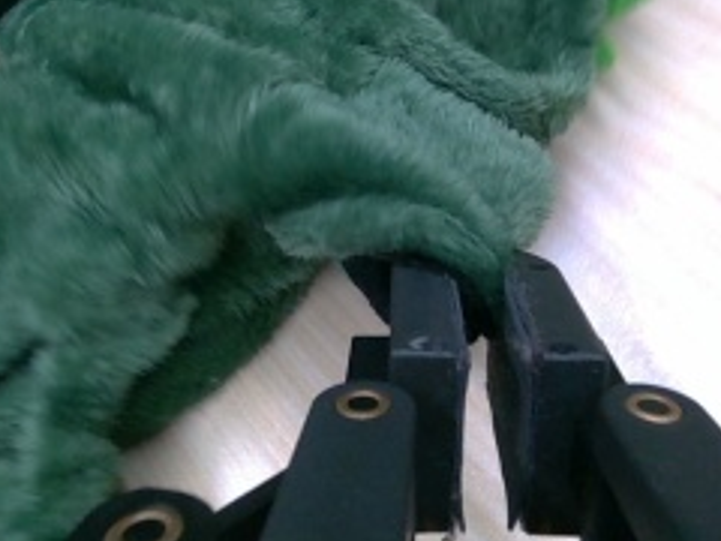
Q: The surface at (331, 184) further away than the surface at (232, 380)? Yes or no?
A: no
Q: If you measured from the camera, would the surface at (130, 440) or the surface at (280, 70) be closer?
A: the surface at (280, 70)
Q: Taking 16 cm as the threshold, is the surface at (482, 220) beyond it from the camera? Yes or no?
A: no
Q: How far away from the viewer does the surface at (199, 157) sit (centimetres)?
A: 11.1 cm
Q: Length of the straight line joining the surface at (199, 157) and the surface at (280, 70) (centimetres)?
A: 2.1 cm
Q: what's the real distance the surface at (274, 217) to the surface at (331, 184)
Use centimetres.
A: 1.5 cm
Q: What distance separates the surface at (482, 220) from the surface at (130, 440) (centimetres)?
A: 9.2 cm
